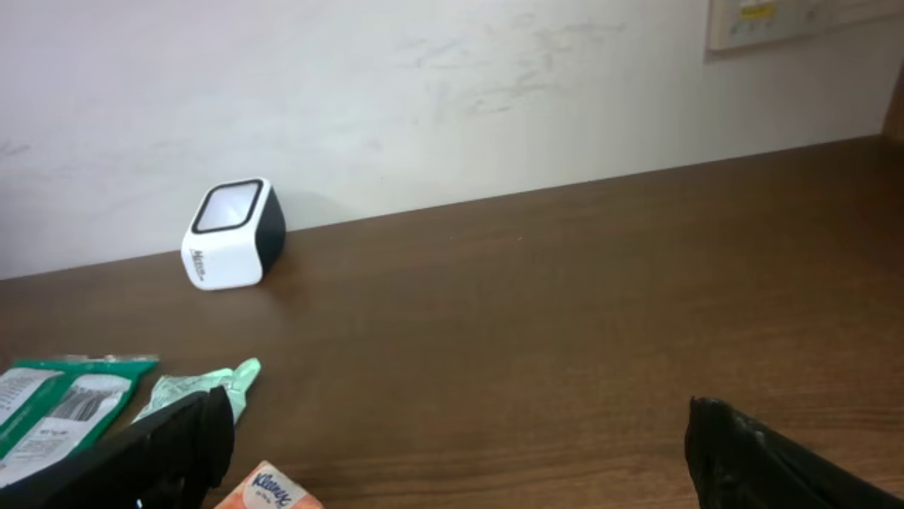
Measured only along the gripper's pointing direction, how far away from the fingertips is the packet at (67, 393)?
In the pointing direction, the distance still to close between the jaws and the packet at (67, 393) is 21.6 cm.
lateral offset of the packet at (67, 393) from the gripper fingers?
I need to move sideways to line up with the packet at (67, 393), and the move is 31.3 cm left.
